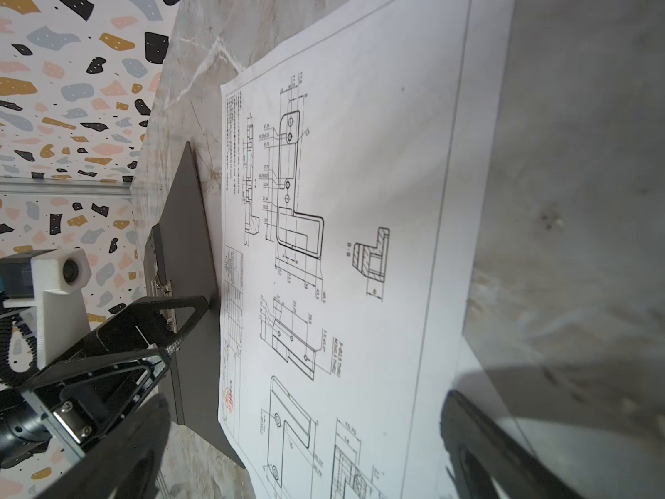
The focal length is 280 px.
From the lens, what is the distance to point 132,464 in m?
0.070

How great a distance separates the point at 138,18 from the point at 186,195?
0.243 metres

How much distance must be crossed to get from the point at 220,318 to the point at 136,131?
517 millimetres

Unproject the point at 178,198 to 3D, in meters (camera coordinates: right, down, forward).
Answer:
(-0.194, -0.060, 0.333)

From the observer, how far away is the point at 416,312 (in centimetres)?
10.6

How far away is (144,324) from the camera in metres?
0.270

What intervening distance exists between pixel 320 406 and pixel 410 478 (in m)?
0.055

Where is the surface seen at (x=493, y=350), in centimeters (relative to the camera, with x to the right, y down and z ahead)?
(4.8, 2.8, 8.8)

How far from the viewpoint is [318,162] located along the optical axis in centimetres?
13.9

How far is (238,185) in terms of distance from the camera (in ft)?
0.694

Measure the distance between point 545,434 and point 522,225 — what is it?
0.053m

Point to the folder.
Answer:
(190, 241)

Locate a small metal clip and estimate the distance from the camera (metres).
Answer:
[162, 285], 0.426 metres

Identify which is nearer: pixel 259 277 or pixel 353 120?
pixel 353 120

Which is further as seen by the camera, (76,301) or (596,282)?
(76,301)

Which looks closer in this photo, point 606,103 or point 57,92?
point 606,103

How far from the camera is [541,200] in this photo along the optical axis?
77 millimetres

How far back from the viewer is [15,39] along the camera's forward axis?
1.065 feet

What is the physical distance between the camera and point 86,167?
2.093 feet
